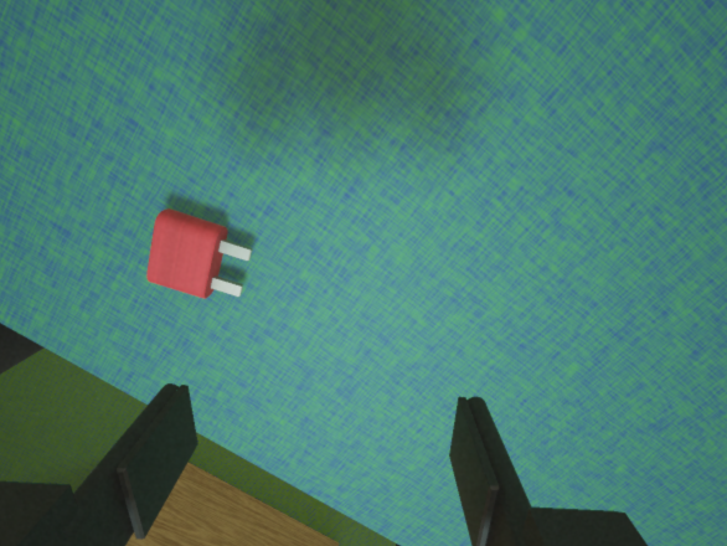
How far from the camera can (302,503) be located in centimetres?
143.1

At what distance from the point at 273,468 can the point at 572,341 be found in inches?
8.52

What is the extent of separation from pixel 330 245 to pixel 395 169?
5.4 centimetres

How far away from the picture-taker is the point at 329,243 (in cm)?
20.4

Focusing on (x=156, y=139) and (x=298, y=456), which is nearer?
(x=156, y=139)

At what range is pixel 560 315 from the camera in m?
0.217

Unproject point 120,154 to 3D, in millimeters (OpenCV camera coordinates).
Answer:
(-127, -62, 189)

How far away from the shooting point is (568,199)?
0.645 feet

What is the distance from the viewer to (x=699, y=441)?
0.245 meters

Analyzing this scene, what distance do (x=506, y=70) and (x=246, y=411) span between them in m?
0.248

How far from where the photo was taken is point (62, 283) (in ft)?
0.691

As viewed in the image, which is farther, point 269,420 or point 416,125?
point 269,420

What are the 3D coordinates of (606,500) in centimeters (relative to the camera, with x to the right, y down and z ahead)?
(17.5, 16.5, 26.2)

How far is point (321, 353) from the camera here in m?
0.225

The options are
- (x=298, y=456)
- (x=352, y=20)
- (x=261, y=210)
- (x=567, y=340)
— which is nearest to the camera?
(x=352, y=20)

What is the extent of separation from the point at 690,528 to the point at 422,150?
0.340m

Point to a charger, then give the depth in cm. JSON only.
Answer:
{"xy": [191, 255], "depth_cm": 18.7}

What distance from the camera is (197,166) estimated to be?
191 millimetres
